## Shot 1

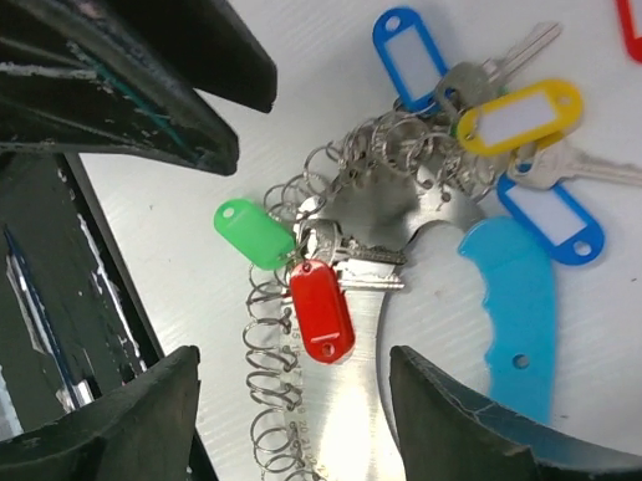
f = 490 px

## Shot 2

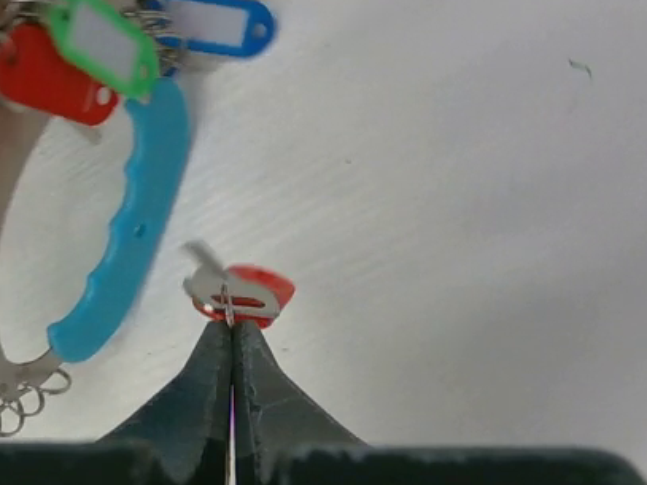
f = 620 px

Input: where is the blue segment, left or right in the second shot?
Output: Left
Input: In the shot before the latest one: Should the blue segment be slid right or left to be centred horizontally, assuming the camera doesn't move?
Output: Left
